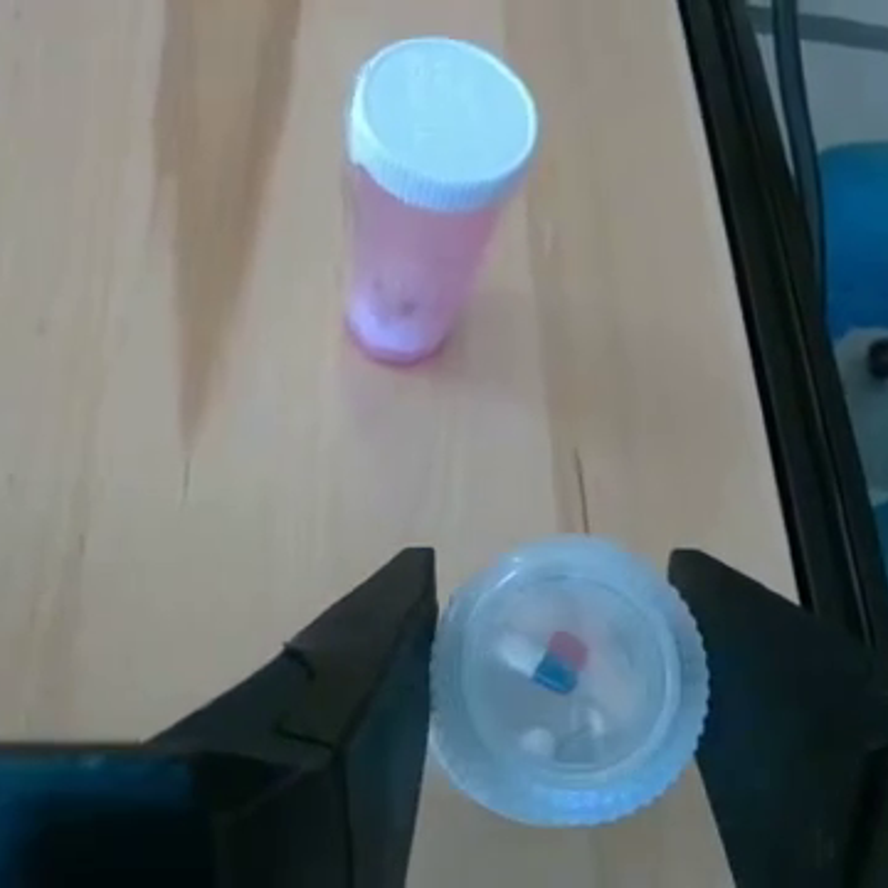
Tell me which of the cap seen at (568, 642) and the pink bottle is more distant from the lens. Use a full sentence. Answer: Between the pink bottle and the cap seen at (568, 642), the one that lies farther from the camera is the pink bottle.
What's the actual width across the cap seen at (568, 642)? Use a full sentence. Answer: The cap seen at (568, 642) has a width of 3.1cm.
